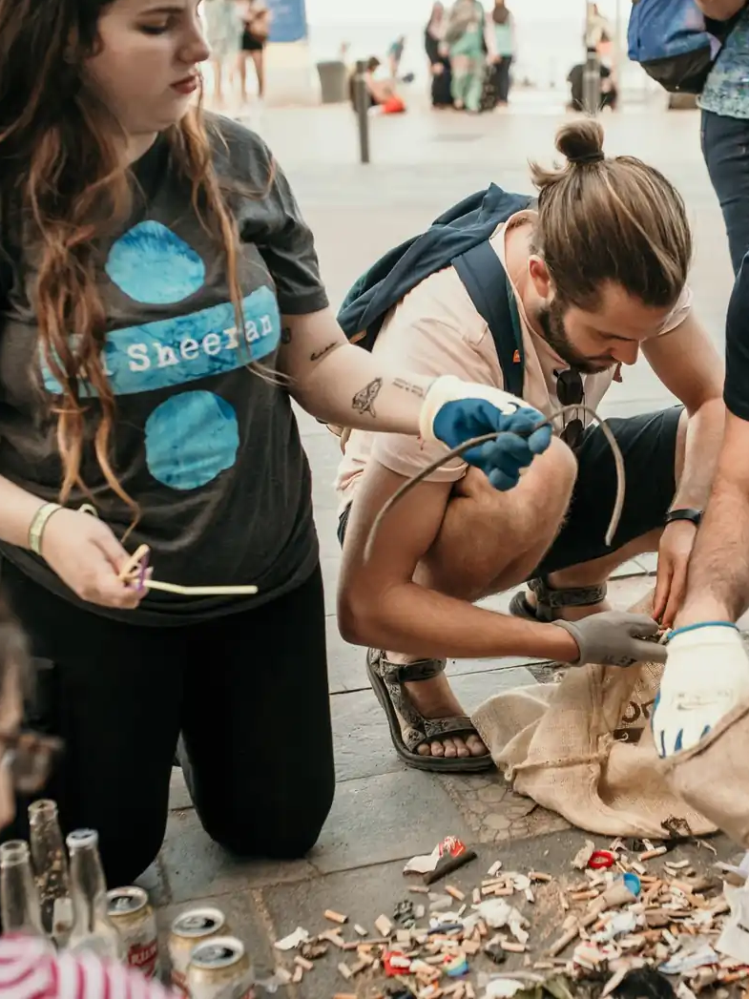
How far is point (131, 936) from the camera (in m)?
2.057
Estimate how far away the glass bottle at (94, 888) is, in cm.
199.4
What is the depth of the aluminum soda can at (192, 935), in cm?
202.3
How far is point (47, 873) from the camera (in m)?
2.064
